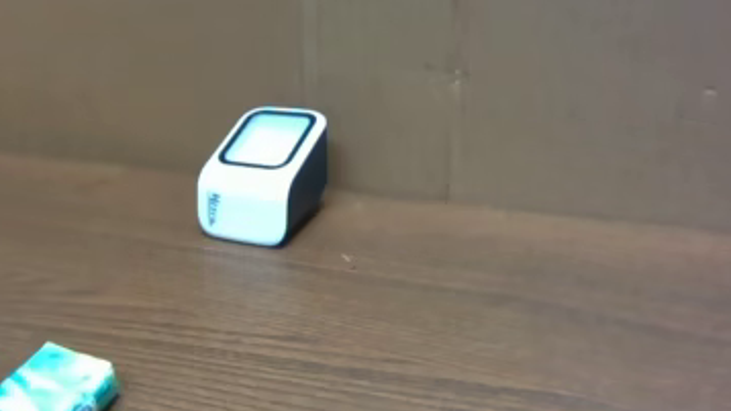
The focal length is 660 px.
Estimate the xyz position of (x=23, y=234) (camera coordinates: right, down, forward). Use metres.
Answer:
(-0.333, 0.028, 0.601)

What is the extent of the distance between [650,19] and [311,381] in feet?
1.26

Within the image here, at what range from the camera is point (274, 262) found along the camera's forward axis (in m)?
0.55

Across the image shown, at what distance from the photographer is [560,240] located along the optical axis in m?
0.58

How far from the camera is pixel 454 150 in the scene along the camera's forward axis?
25.28 inches

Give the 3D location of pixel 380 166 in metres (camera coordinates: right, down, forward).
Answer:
(0.013, -0.038, 0.673)

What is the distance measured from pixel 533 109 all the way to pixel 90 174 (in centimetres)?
48.7

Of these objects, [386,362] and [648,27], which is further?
[648,27]

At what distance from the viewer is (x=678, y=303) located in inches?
19.31

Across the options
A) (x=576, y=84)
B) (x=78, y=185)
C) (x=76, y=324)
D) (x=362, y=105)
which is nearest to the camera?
(x=76, y=324)

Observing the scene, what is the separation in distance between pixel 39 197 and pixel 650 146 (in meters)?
0.60

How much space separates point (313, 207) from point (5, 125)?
1.675 ft

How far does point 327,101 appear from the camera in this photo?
665 mm

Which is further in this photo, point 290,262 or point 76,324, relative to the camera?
point 290,262

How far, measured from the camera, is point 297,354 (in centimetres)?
43.0

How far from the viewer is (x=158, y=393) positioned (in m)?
0.39

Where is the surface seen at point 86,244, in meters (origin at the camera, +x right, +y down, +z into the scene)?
(-0.256, 0.036, 0.577)

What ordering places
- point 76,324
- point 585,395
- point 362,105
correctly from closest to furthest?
point 585,395, point 76,324, point 362,105

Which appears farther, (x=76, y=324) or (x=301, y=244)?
(x=301, y=244)

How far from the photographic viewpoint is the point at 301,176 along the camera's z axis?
0.57m

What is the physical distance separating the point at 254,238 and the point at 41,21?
0.43 metres

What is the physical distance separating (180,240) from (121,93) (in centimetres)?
26.5

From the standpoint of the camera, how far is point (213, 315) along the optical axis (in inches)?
18.49
